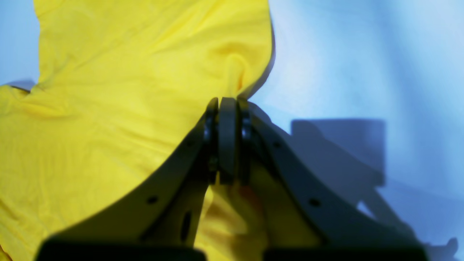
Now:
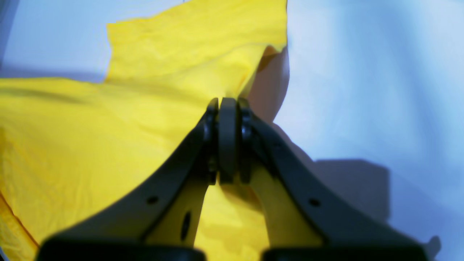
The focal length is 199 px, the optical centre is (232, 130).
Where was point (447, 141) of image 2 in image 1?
out of view
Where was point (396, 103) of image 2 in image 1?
out of view
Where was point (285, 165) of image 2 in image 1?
on the gripper
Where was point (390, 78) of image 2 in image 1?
out of view
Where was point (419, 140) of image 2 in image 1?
out of view
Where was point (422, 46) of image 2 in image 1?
out of view
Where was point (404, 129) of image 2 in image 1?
out of view
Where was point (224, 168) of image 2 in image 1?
on the gripper
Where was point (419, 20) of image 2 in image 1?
out of view
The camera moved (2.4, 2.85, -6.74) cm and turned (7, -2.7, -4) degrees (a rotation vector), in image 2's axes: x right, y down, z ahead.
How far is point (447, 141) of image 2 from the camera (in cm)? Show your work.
Same point in image 1: out of view, so can't triangulate
Depth: about 12.2 cm
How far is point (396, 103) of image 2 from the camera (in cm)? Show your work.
Same point in image 1: out of view, so can't triangulate
Depth: about 13.4 cm
